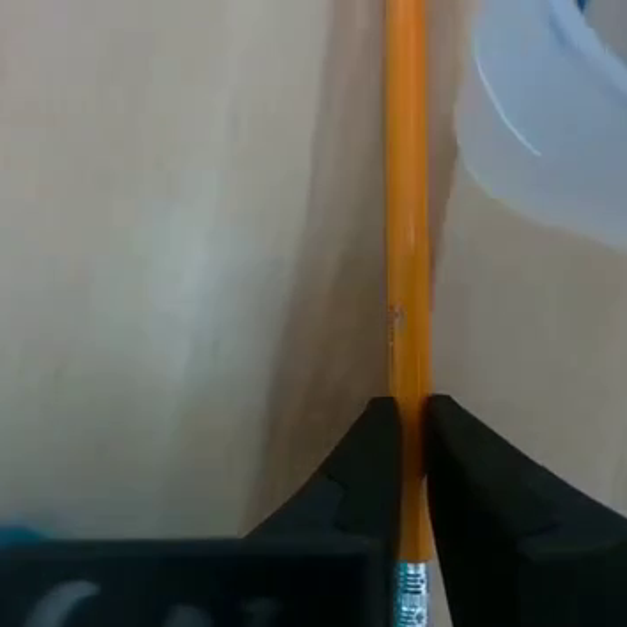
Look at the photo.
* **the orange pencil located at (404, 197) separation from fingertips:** 4.2 cm
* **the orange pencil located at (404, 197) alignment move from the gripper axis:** left 0.2 cm, then up 4.2 cm
